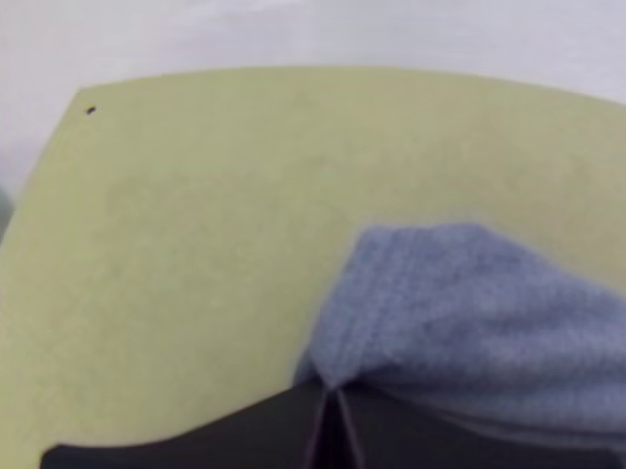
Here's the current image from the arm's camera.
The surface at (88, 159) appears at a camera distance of twenty-one centimetres.
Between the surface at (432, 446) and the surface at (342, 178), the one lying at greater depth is the surface at (342, 178).
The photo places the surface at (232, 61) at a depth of thirty-eight centimetres.
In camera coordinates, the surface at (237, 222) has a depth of eighteen centimetres.
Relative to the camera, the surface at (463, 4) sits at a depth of thirty centimetres.
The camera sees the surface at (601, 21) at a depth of twenty-eight centimetres.
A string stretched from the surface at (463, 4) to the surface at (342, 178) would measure twenty-three centimetres.
